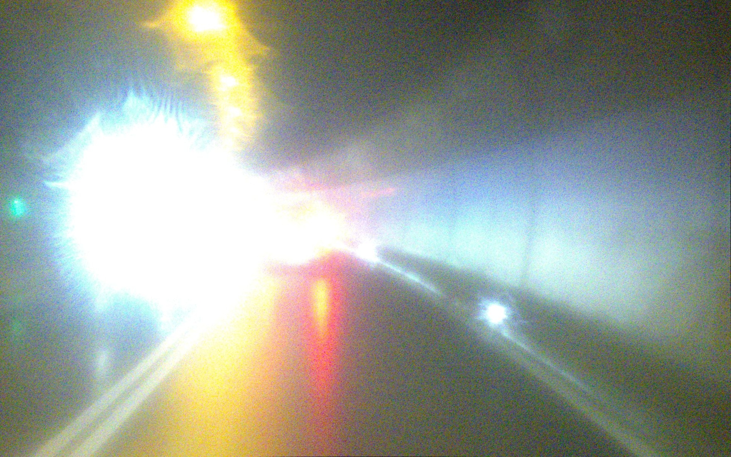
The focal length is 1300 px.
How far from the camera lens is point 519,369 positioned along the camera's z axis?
1277 centimetres

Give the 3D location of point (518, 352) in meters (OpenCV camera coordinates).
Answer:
(1.64, 1.34, 13.73)

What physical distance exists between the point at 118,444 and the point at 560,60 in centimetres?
1212

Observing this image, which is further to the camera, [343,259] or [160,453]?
[343,259]

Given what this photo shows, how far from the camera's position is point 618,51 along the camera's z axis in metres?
16.0

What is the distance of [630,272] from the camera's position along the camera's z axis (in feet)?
48.5

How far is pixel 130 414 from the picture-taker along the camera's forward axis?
377 inches

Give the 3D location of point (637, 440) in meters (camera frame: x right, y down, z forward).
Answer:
(1.81, 1.42, 8.62)

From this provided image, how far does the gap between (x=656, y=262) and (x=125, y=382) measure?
20.9 ft

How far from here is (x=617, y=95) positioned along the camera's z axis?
16.3 meters

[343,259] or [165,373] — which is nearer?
[165,373]

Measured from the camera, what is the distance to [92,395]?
946cm

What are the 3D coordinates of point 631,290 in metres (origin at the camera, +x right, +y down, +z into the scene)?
(3.11, 0.76, 15.13)

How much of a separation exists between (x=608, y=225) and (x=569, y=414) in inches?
296

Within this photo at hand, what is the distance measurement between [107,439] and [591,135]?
1107 centimetres

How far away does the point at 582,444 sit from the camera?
8628mm

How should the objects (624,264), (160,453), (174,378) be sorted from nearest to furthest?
(160,453), (174,378), (624,264)

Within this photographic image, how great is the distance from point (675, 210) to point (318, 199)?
56.5 ft

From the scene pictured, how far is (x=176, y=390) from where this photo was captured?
36.0 ft

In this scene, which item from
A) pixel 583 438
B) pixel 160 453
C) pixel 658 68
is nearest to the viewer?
pixel 160 453

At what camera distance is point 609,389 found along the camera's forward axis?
33.9ft

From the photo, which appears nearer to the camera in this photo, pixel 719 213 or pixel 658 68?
pixel 719 213

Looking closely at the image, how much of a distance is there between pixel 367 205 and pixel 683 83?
18360mm
